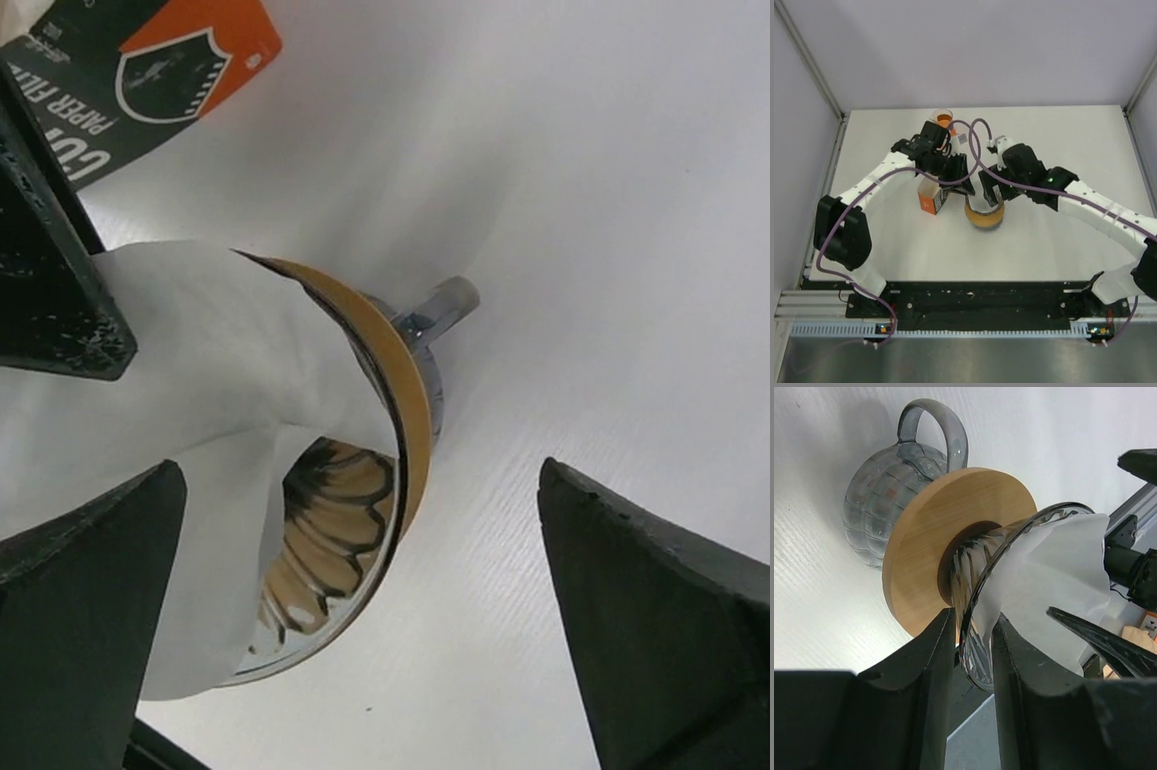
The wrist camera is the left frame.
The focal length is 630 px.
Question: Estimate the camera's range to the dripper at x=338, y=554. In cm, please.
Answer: I'd say 16.2 cm.

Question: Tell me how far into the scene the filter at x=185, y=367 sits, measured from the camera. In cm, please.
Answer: It's roughly 15.6 cm from the lens.

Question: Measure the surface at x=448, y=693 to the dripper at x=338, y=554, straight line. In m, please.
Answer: Around 0.195 m, point to point.

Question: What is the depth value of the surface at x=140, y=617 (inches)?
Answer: Its depth is about 4.6 in.

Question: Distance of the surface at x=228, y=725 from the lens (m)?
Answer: Depth: 0.325 m.

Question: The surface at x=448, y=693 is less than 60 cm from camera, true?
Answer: yes

